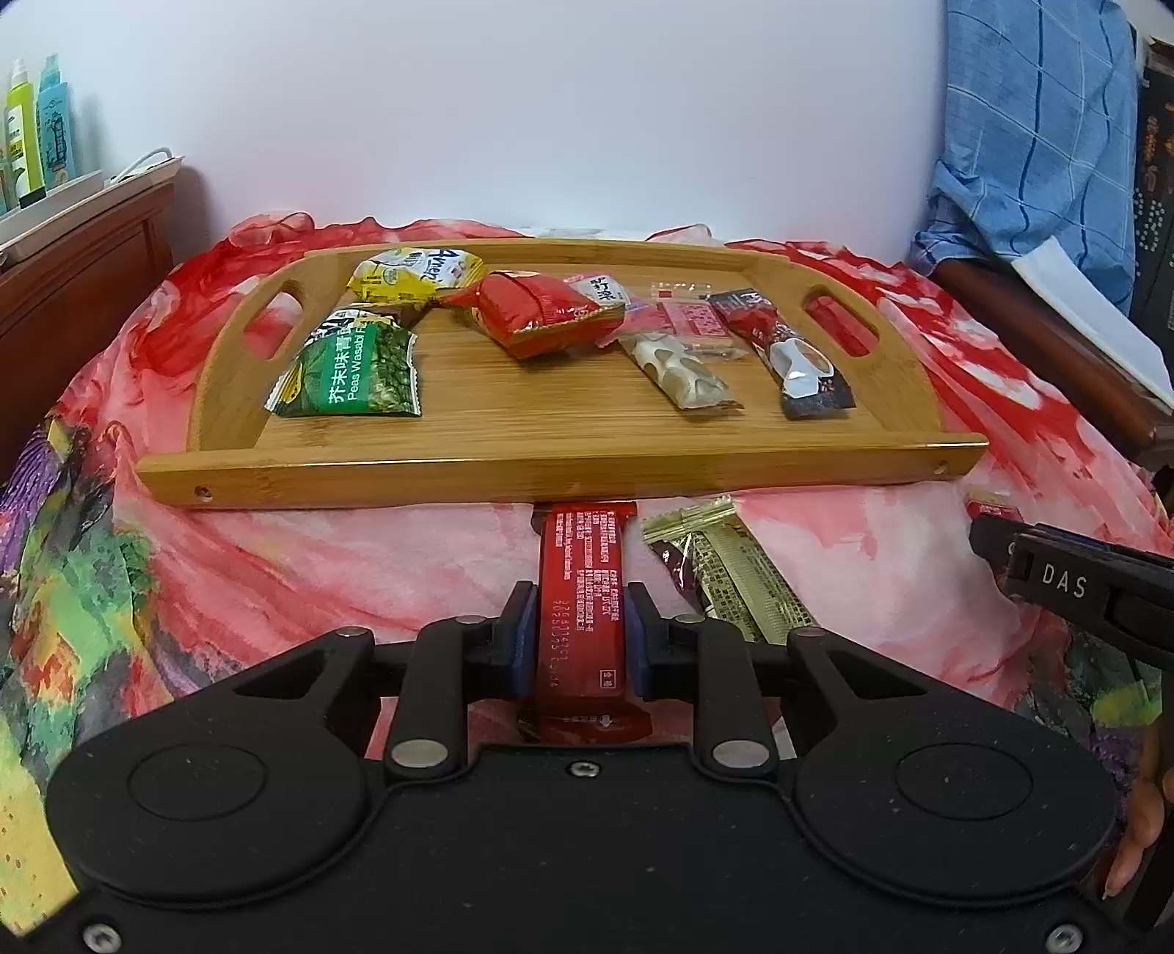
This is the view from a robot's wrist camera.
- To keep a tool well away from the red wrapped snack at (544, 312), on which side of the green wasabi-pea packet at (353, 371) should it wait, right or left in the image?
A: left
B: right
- A
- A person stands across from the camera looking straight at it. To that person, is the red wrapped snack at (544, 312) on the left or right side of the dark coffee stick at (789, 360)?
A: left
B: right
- B
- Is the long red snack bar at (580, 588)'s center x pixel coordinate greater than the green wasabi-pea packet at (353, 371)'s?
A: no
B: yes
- B
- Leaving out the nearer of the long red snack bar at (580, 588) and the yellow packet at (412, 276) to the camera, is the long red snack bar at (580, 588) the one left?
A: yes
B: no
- B
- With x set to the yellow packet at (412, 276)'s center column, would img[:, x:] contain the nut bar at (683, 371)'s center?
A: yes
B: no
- A
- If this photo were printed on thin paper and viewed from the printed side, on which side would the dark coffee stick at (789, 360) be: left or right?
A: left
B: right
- B
